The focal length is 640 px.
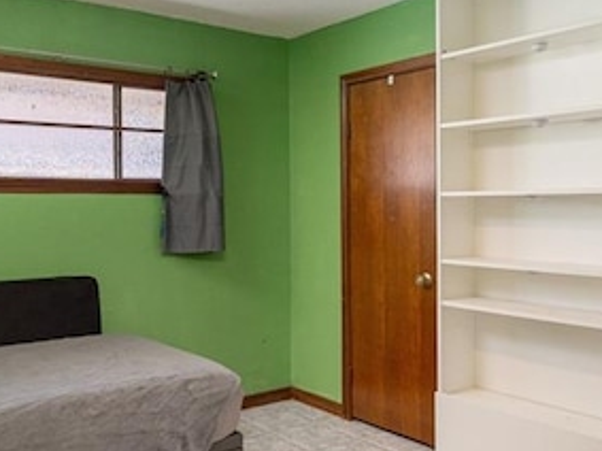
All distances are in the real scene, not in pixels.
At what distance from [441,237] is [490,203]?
1.12 ft

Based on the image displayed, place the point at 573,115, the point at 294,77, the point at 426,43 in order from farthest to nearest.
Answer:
the point at 294,77 > the point at 426,43 > the point at 573,115

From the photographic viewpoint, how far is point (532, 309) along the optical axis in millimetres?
3130

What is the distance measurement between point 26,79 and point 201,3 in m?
1.11

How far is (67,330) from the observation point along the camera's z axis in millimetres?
3323

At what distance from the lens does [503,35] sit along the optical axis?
11.0 ft

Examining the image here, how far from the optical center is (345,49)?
4.14 meters

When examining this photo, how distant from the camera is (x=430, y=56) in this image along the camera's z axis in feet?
12.0

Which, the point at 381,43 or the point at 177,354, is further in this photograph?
the point at 381,43

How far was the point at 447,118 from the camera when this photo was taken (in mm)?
3328

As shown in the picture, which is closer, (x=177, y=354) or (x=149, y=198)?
(x=177, y=354)

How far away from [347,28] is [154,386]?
2638mm

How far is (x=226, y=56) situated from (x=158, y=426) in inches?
101

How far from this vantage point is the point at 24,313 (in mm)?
3191

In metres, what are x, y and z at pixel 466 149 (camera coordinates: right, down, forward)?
(0.84, -0.40, 3.48)

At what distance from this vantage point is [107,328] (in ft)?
12.0

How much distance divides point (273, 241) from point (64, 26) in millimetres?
1989

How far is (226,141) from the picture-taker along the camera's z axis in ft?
13.8

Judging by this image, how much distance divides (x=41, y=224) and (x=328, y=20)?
222 centimetres

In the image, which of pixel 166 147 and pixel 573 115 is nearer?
pixel 573 115

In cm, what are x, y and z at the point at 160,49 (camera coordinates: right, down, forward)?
(-88, -110, 384)

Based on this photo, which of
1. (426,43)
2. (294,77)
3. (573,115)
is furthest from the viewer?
(294,77)

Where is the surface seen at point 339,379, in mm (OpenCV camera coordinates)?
(222, 993, 4293)
